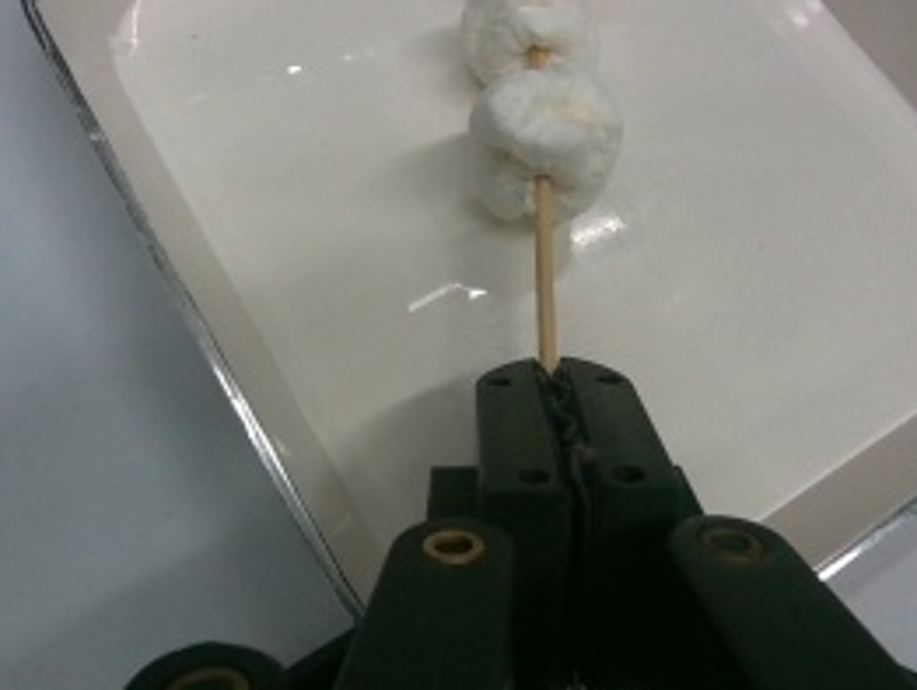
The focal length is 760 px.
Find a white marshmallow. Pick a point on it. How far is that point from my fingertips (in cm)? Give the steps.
Where the fingertips would meet: at (540, 450), depth ≈ 11.4 cm
White marshmallow: at (544, 117), depth ≈ 9.8 cm
Ahead = object depth - fingertip depth = 9.8 - 11.4 = -1.6 cm
Right of the fingertips ≈ -0.1 cm
Down from the fingertips ≈ -4.4 cm
Total distance = √(ahead² + right² + down²) = √((-1.6)² + (-0.1)² + (-4.4)²) = 4.7 cm
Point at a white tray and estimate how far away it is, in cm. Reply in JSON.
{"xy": [859, 267], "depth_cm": 13.7}
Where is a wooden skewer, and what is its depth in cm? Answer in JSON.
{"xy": [540, 54], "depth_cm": 10.7}
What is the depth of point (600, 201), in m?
0.134
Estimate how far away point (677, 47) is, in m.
0.150
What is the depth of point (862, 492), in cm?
12.2
